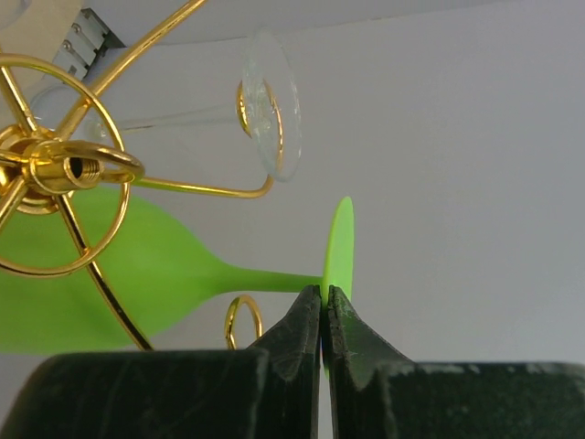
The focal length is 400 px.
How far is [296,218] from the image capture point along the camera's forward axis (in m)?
0.37

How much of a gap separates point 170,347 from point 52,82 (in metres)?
0.34

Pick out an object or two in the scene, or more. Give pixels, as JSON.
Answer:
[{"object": "green wine glass", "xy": [164, 274]}]

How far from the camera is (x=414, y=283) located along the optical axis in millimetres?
309

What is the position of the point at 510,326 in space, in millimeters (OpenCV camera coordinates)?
(162, 79, 279)

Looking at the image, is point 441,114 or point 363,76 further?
point 363,76

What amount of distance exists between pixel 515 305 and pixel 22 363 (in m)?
0.44

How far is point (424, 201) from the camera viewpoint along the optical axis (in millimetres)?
340

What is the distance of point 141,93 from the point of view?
1.731ft

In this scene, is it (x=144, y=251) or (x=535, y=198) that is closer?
(x=144, y=251)

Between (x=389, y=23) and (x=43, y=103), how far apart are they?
0.41 m

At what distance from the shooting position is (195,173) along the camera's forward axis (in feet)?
1.44

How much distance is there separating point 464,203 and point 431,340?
0.12 m

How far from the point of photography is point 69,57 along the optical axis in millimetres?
513

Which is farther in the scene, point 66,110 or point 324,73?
point 66,110

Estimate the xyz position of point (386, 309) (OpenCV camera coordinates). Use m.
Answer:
(0.074, 0.071, 0.306)

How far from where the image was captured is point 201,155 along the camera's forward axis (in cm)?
44.7

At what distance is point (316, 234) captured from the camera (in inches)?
14.06
